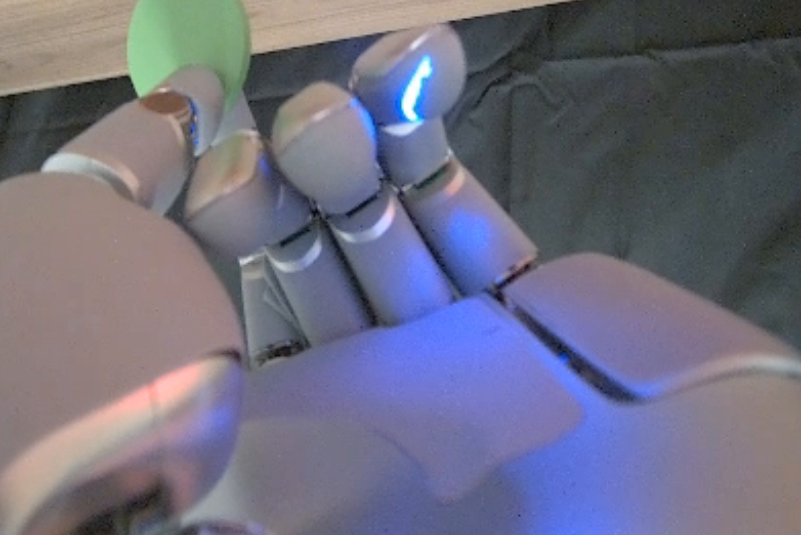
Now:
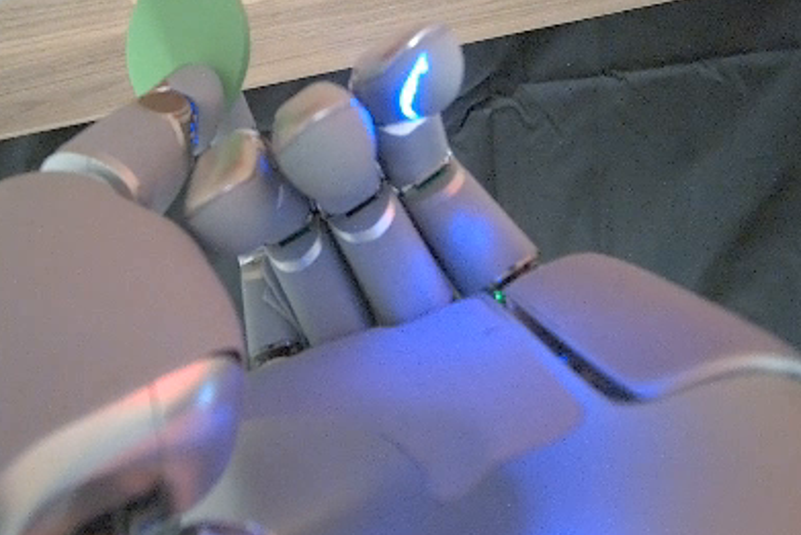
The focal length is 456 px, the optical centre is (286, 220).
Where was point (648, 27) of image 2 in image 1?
[691, 4]
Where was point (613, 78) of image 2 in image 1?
[647, 58]
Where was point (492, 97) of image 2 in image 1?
[513, 73]
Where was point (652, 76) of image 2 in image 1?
[691, 58]
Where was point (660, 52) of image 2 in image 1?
[702, 31]
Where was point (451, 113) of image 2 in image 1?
[470, 87]
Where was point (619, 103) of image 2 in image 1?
[652, 85]
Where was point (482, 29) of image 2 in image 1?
out of view
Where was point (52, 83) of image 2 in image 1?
[66, 35]
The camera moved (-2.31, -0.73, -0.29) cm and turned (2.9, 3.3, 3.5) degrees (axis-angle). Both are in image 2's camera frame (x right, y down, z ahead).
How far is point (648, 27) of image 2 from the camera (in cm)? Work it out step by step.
In image 1: (691, 4)
Lens distortion: small, but non-square pixels can throw off triangulation
Depth by eye ≈ 47.0 cm
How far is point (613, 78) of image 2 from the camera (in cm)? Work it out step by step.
In image 1: (647, 58)
Lens distortion: small, but non-square pixels can throw off triangulation
Depth by eye ≈ 47.7 cm
